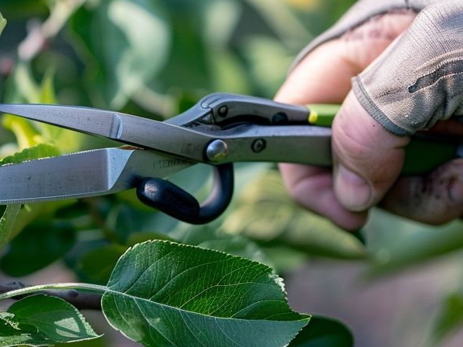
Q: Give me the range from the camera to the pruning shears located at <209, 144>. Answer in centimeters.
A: around 46.5 centimeters
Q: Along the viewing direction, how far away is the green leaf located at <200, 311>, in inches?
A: around 16.4 inches
